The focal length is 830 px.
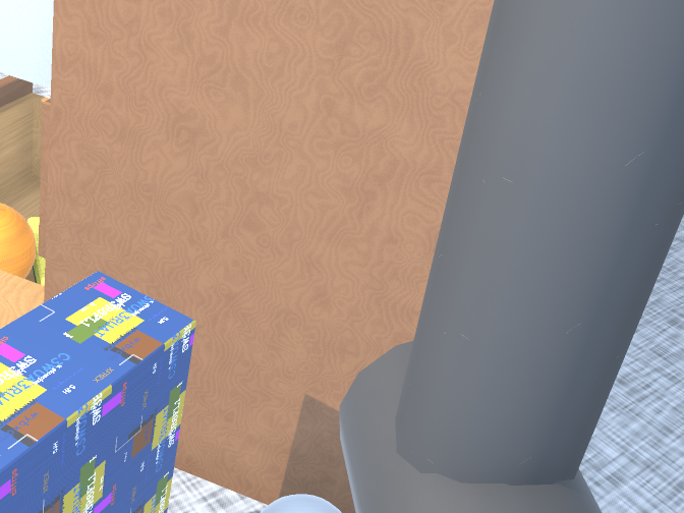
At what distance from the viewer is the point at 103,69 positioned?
1.460ft

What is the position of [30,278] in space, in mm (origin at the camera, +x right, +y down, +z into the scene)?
(-269, 19, 701)

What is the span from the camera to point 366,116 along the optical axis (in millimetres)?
416

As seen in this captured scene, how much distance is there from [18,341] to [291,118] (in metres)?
0.174

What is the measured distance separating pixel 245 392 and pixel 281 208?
0.441ft

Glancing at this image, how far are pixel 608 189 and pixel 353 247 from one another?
0.237m

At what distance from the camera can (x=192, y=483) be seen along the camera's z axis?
1.848 ft

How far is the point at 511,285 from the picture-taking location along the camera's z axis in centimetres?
24.8

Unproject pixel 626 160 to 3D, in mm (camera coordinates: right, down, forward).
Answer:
(74, -25, 220)

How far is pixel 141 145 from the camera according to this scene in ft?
1.509

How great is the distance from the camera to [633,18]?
202 mm

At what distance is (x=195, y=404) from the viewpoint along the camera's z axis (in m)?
0.539

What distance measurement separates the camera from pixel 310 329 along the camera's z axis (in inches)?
19.12

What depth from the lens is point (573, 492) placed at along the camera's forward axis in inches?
11.54

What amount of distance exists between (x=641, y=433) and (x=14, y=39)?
0.582 m

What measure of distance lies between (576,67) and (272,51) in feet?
0.753

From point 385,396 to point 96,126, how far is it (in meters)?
0.239

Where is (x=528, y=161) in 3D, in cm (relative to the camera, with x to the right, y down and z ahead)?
(5.1, -2.6, 23.0)

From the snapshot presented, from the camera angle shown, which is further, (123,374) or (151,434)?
(151,434)
